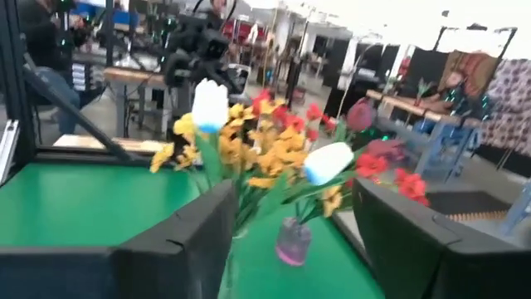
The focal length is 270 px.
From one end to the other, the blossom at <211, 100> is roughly 5 centimeters.
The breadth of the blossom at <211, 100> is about 3 centimeters.
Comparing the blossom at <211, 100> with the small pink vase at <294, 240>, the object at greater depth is the small pink vase.
